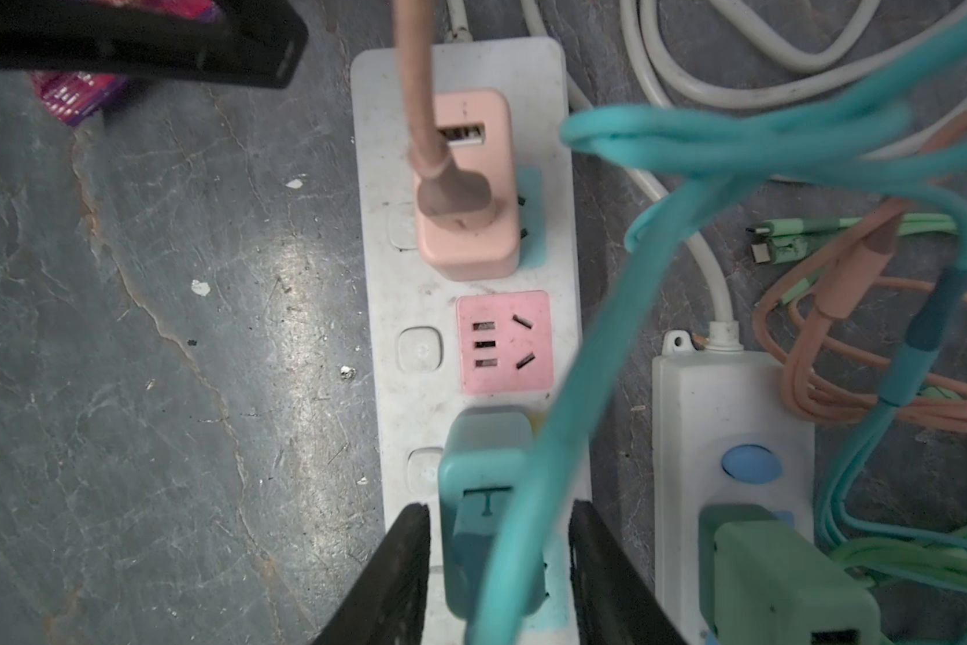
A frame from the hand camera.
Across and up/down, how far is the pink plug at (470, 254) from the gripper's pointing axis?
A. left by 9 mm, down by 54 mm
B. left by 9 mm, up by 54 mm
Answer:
B. left by 9 mm, up by 54 mm
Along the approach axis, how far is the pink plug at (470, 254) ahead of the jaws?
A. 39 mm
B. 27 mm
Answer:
A. 39 mm
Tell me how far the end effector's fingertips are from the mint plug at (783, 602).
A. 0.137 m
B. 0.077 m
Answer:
B. 0.077 m
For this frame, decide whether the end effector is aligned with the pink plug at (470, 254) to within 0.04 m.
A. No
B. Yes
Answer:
A. No
